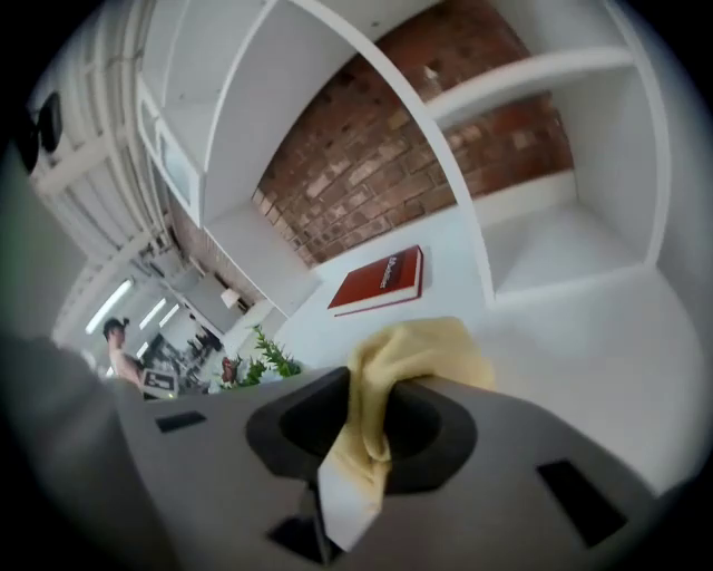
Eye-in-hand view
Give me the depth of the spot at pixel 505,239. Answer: 276 millimetres.
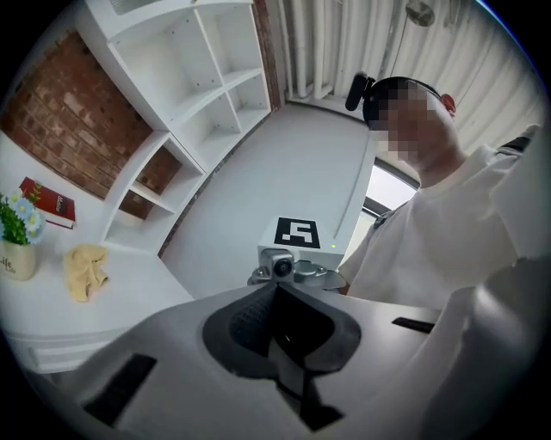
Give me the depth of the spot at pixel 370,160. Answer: 932 millimetres.
